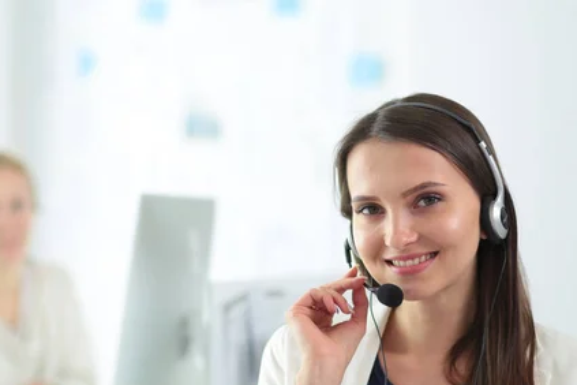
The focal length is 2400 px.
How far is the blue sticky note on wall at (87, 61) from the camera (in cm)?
488.1
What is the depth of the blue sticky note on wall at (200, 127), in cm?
457.6
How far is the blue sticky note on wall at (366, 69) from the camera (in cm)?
414.0
